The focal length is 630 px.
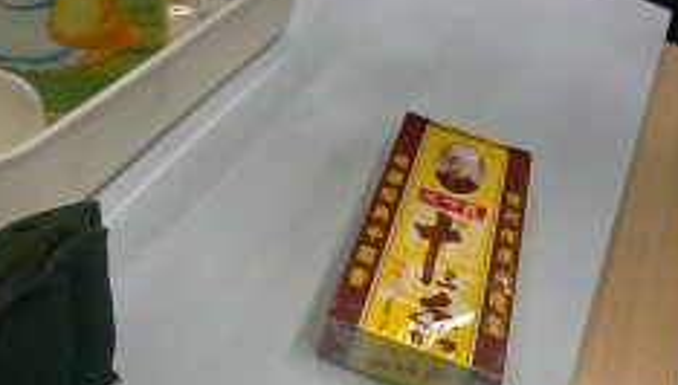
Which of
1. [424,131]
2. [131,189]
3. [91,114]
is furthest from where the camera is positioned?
[424,131]

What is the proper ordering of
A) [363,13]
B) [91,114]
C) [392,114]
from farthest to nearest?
[363,13], [392,114], [91,114]

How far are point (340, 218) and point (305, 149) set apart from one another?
1.74 inches

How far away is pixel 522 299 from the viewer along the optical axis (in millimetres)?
247

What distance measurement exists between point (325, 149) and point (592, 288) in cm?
13.0

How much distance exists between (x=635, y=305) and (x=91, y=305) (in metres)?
0.251

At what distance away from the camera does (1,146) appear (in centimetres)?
20.6

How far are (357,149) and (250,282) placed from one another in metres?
0.093

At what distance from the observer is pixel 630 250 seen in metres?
0.295

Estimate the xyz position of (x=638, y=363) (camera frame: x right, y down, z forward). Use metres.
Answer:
(0.119, 0.068, 0.245)

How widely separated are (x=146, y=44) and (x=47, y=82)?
38 mm

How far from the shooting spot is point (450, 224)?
23.5cm

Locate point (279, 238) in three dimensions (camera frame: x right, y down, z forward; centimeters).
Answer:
(-2.3, 1.8, 24.7)

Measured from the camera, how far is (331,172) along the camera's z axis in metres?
0.280

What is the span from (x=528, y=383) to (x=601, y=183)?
0.130 meters

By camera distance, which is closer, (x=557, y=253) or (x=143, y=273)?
(x=143, y=273)

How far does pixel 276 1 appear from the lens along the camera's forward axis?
1.025ft

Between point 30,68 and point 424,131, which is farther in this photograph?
point 424,131

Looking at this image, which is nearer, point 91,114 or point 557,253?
point 91,114

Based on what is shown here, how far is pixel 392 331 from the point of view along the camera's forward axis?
196 millimetres

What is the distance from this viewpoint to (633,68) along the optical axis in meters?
0.399

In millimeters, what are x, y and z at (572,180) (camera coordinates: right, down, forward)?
(114, -6, 307)

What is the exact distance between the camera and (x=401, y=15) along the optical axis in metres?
0.393
